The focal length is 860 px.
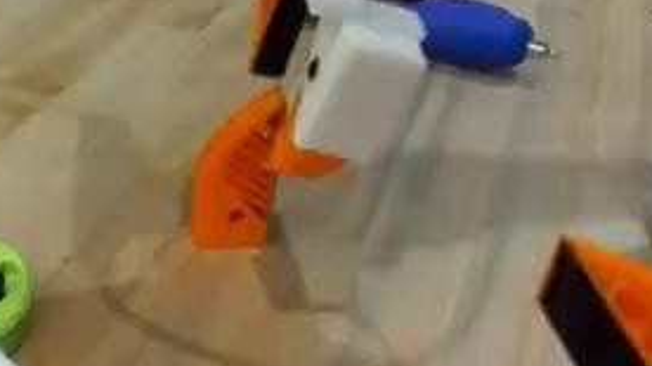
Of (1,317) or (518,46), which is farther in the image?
(518,46)

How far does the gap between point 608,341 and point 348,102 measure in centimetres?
21.8

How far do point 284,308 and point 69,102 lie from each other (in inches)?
9.03

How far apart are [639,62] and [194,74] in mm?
341

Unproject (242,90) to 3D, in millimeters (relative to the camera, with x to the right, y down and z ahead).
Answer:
(-59, -64, 602)

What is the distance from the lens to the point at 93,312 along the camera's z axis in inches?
15.63

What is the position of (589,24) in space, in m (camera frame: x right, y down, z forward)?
(0.209, -0.128, 0.773)

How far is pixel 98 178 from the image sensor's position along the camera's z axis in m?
0.490

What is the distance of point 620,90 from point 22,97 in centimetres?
42.4

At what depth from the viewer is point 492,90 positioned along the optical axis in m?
0.652

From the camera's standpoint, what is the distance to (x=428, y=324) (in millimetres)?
433

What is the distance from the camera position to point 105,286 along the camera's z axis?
414 mm

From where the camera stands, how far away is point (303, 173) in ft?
1.288

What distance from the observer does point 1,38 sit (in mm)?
620

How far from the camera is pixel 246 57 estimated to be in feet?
2.117

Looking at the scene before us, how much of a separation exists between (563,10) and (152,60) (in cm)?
36.6

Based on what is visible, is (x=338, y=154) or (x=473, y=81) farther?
(x=473, y=81)

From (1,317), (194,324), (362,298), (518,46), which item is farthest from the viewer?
(518,46)

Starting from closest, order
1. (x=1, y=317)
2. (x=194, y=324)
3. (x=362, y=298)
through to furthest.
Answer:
(x=1, y=317), (x=194, y=324), (x=362, y=298)

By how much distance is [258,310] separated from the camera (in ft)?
1.375

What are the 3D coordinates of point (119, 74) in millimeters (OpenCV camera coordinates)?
(-145, -78, 598)

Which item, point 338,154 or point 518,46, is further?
point 518,46

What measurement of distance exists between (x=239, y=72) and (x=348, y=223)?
185 millimetres
